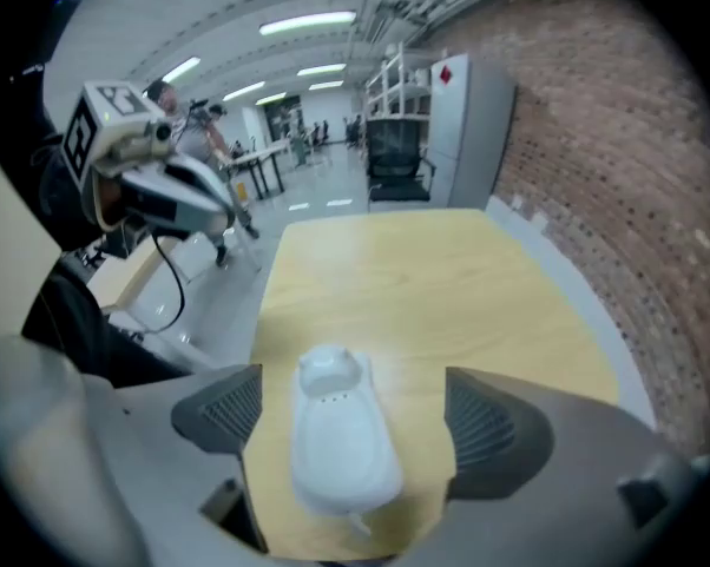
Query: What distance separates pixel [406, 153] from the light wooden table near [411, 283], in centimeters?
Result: About 154.7 centimeters
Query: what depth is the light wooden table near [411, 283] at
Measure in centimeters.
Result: About 29.1 centimeters
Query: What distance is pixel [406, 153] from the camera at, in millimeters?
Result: About 1299 millimeters
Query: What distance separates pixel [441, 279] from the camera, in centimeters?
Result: About 29.1 centimeters
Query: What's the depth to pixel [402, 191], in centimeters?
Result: About 124.6 centimeters
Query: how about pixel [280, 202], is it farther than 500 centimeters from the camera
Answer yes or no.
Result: No
